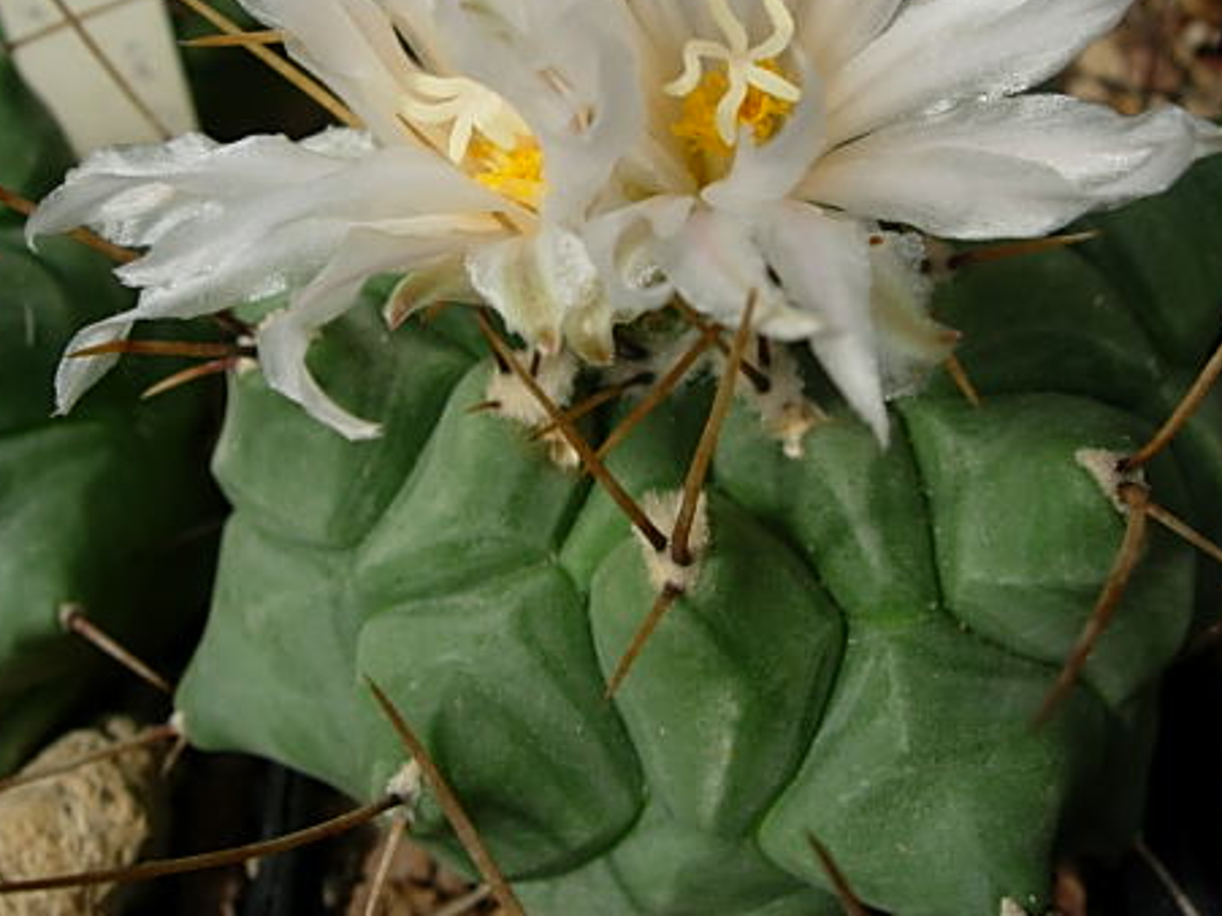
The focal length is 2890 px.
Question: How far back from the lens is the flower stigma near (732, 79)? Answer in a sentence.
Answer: The z-distance from the camera to the flower stigma near (732, 79) is 17.8 centimetres.

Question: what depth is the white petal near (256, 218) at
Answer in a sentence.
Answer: The depth of the white petal near (256, 218) is 17.4 centimetres.

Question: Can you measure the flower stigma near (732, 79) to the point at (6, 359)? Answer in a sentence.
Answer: The segment joining the flower stigma near (732, 79) and the point at (6, 359) has a length of 7.4 centimetres.

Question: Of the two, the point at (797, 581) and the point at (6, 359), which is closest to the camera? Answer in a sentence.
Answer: Of the point at (797, 581) and the point at (6, 359), the shallower in depth is the point at (797, 581).

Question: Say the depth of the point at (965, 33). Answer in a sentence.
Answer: The point at (965, 33) lies at roughly 17.9 centimetres from the camera.

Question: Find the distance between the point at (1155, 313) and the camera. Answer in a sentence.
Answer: The point at (1155, 313) is at a depth of 21.0 centimetres.

